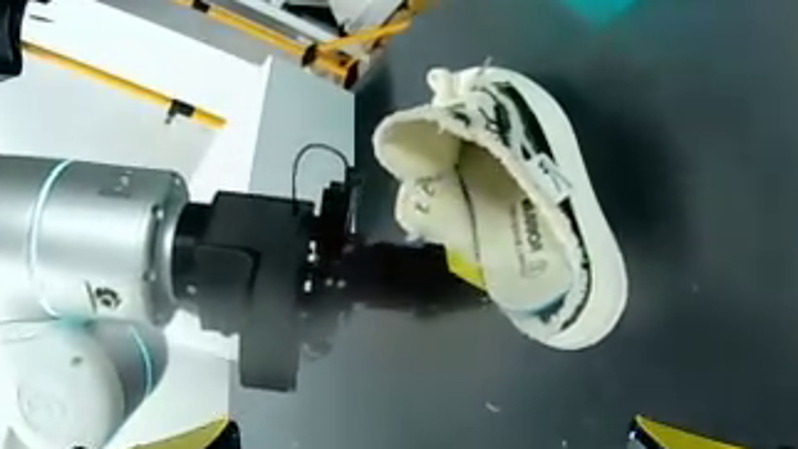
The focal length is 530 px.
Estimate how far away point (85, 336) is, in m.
0.275
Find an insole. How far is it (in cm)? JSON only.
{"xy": [524, 264], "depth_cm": 33.1}
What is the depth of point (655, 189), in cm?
32.0
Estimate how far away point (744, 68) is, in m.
0.284
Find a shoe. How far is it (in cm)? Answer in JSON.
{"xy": [496, 197], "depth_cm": 35.2}
